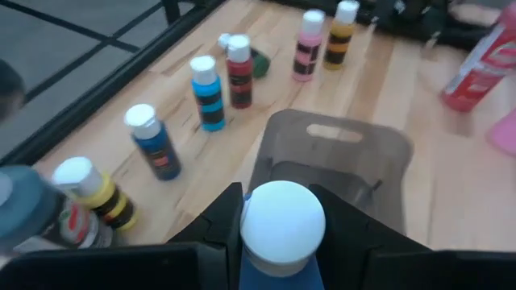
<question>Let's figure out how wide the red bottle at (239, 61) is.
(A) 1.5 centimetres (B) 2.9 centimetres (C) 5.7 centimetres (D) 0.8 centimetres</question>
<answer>B</answer>
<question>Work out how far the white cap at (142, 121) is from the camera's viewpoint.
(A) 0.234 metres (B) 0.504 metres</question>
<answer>A</answer>
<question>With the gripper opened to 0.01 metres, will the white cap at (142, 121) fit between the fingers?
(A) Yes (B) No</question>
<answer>B</answer>
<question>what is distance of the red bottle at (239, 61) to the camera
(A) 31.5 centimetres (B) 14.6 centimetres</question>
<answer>A</answer>
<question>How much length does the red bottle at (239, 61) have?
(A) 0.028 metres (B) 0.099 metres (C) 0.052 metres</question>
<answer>B</answer>
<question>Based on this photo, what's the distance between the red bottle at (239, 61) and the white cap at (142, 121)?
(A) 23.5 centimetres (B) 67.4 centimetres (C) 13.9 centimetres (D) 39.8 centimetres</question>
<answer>C</answer>
